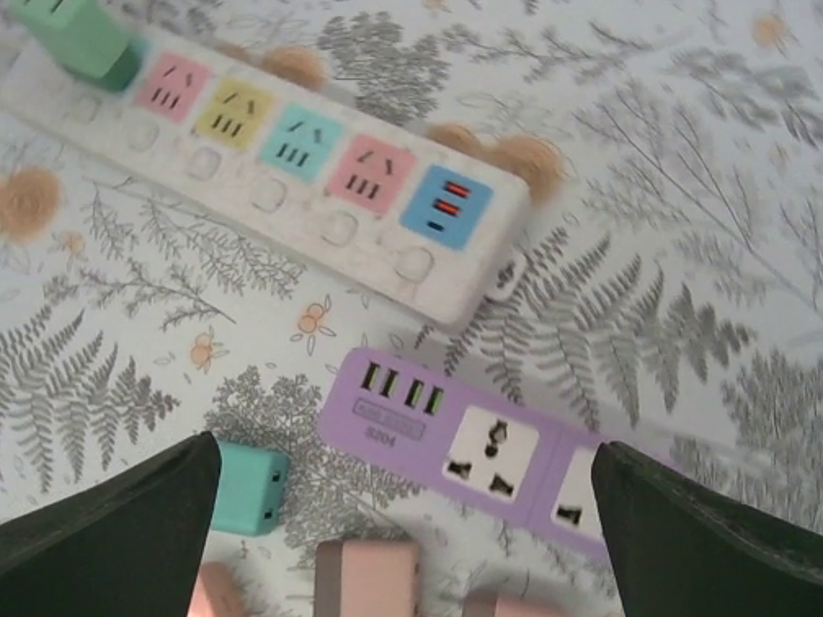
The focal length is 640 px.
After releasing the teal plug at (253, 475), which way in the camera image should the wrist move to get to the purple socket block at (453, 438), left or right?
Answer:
right
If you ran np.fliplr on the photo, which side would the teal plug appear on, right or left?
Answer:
right
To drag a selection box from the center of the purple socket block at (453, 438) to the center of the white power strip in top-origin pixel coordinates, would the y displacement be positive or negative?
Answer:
negative
